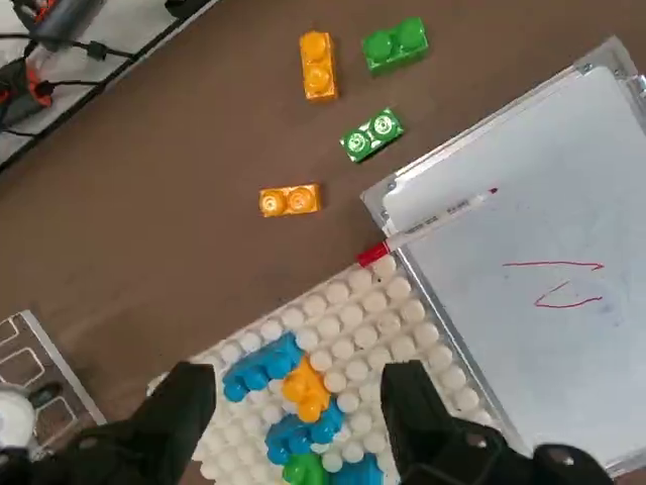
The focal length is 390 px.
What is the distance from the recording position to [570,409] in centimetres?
45.4

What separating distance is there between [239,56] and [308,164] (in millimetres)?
148

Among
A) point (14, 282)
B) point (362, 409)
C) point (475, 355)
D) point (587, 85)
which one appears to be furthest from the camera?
point (14, 282)

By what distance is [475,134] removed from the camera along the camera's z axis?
16.15 inches

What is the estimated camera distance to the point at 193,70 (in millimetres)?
465

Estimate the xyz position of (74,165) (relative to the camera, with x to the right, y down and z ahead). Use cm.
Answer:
(-33.2, -10.7, 51.0)

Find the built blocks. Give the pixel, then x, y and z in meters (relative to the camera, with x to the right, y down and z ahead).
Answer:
(306, 389), at (-0.023, 0.165, 0.450)

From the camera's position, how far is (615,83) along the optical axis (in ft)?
1.270

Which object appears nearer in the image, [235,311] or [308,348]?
[308,348]

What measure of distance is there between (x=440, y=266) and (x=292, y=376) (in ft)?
0.691

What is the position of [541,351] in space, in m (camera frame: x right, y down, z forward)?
(0.247, 0.120, 0.445)

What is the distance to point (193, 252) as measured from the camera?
50.9 cm

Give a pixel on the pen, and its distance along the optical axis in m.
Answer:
(431, 221), 0.432 m

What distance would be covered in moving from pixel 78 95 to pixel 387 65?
390 mm

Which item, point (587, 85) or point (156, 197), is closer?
point (587, 85)

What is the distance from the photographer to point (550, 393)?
1.485ft

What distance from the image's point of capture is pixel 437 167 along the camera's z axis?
1.382ft

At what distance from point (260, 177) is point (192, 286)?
17.4 cm

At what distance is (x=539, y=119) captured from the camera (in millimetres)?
401
